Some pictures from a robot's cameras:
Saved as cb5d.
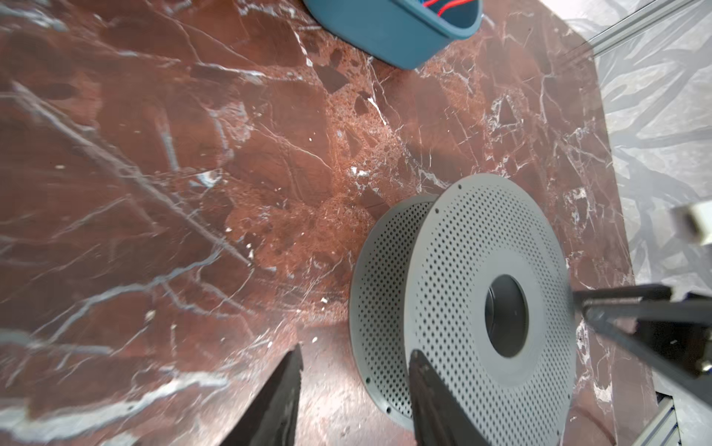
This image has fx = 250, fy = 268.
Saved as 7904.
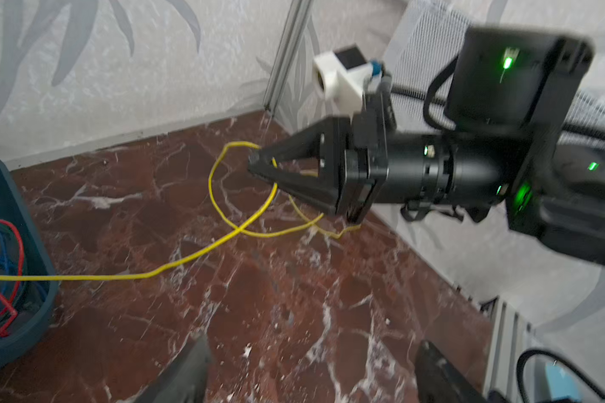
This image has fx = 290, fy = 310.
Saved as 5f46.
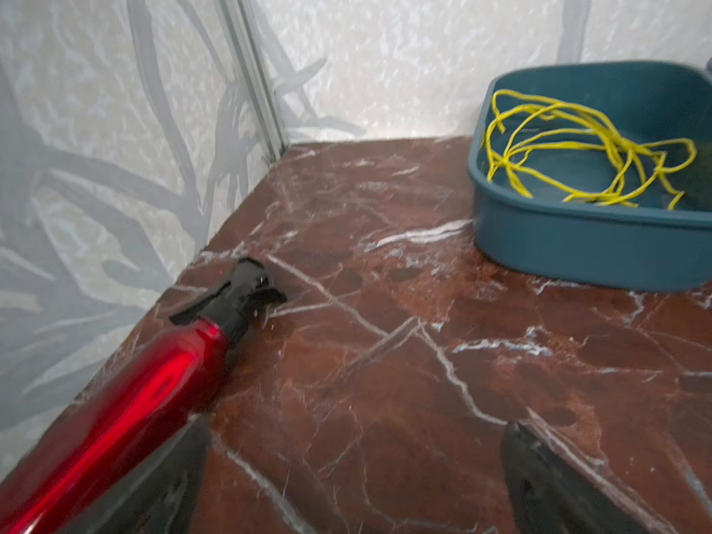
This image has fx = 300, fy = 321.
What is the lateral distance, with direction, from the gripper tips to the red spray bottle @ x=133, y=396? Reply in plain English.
11.2 cm to the left to line up with the red spray bottle @ x=133, y=396.

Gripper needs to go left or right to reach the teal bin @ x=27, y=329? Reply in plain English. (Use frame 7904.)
left

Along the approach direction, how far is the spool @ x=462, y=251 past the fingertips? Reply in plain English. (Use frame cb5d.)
Roughly 7.9 cm ahead of the tips.

